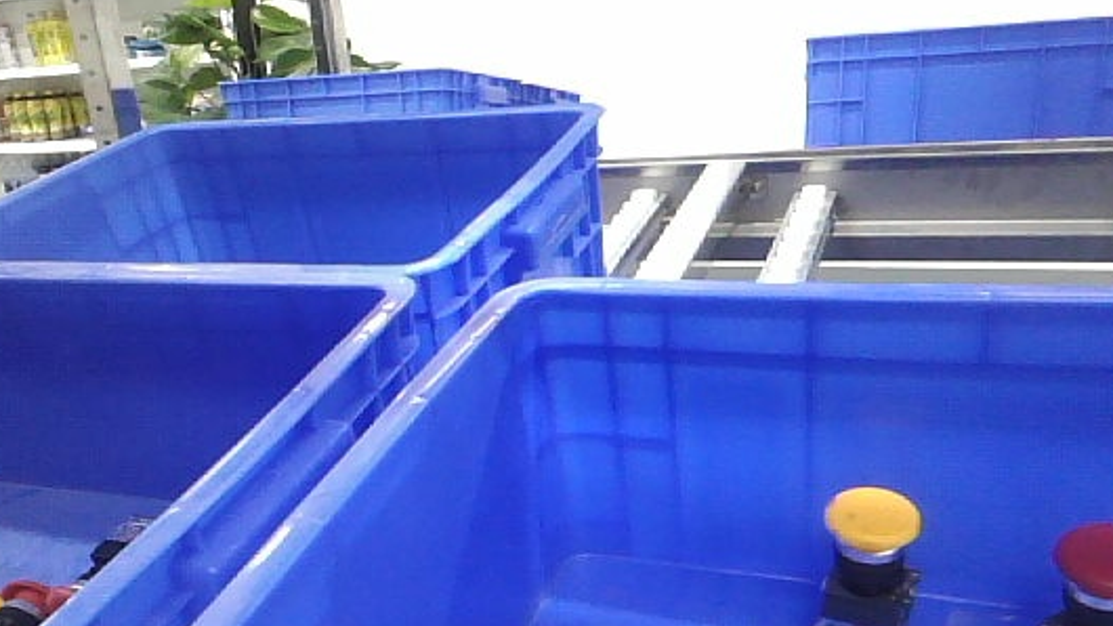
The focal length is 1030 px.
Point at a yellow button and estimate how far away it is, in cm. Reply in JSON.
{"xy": [872, 524], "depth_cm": 41.4}
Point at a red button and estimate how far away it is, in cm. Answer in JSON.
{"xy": [1107, 559], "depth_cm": 37.9}
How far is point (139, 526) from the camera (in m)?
0.578
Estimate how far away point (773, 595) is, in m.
0.492
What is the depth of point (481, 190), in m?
0.775
